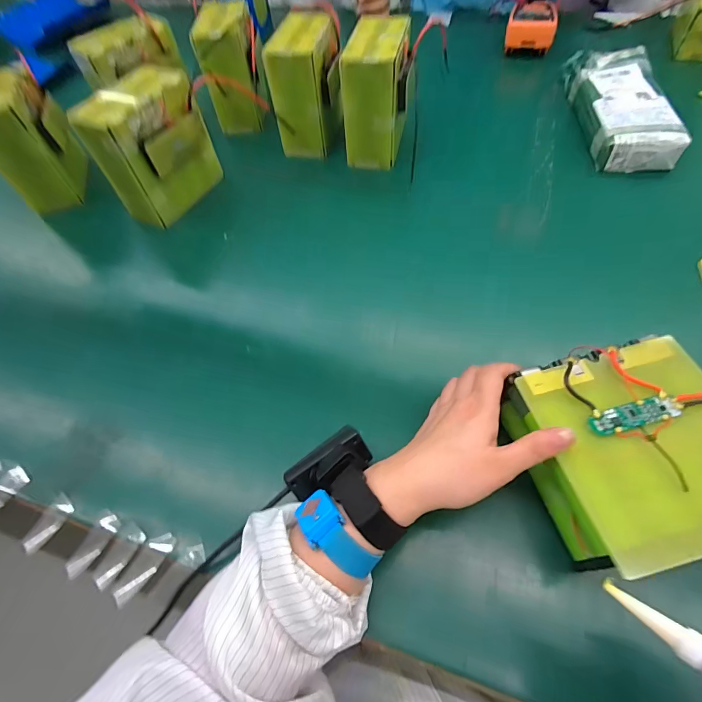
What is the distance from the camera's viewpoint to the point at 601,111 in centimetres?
55.2

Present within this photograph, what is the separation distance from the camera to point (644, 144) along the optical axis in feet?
1.659

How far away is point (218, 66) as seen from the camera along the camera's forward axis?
1.897 ft

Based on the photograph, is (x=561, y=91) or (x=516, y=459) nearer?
(x=516, y=459)

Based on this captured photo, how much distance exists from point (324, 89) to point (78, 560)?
629 millimetres

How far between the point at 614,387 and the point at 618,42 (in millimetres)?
855

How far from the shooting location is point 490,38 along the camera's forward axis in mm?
833

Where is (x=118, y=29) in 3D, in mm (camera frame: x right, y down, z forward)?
(-343, -475, 563)

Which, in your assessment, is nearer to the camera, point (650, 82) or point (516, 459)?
point (516, 459)

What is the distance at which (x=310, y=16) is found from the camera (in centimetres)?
55.5

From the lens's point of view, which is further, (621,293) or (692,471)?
(621,293)

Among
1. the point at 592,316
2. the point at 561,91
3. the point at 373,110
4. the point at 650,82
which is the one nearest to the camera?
the point at 592,316

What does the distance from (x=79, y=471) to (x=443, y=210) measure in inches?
20.20

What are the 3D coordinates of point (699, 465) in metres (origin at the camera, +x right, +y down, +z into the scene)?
(0.231, 0.076, 0.253)

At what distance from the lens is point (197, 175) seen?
0.566m

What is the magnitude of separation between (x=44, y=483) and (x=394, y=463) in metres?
0.332

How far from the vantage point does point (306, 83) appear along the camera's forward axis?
53.5 cm

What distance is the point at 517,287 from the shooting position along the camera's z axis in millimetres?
462

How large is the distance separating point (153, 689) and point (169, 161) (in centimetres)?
54.1

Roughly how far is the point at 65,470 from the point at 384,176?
0.550 m

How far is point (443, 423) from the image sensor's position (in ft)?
0.971

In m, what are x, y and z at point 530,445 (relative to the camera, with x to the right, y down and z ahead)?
(0.125, 0.066, 0.266)

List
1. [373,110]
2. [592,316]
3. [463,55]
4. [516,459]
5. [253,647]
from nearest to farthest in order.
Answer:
[253,647] → [516,459] → [592,316] → [373,110] → [463,55]
